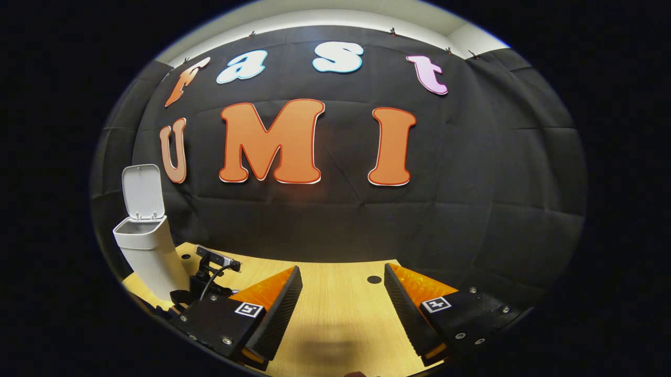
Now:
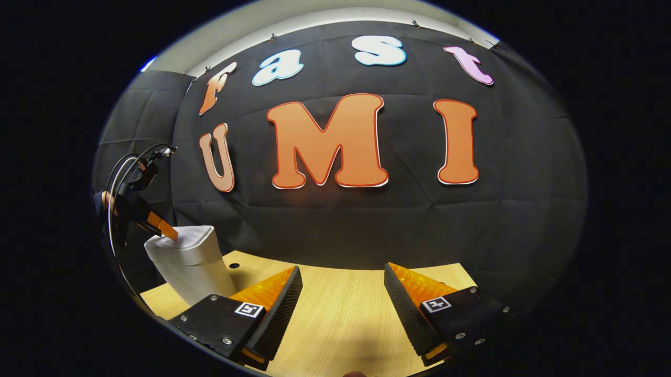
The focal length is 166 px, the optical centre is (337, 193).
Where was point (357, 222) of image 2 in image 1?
[292, 216]
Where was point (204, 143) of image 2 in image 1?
[163, 135]
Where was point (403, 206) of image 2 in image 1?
[334, 202]
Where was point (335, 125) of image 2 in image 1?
[278, 127]
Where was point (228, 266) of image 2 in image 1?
[181, 257]
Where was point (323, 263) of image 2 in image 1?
[264, 255]
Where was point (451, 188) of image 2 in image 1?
[381, 189]
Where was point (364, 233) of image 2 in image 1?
[299, 226]
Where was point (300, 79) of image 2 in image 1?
[257, 80]
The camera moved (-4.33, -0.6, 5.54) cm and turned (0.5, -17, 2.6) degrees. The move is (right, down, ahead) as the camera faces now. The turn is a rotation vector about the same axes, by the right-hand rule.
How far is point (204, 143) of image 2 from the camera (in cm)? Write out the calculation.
Same point in image 1: (163, 135)
Lens distortion: too large to triangulate
Depth ≈ 53.1 cm
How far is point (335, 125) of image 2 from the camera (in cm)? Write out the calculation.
Same point in image 1: (278, 127)
Lens distortion: too large to triangulate
Depth ≈ 41.7 cm
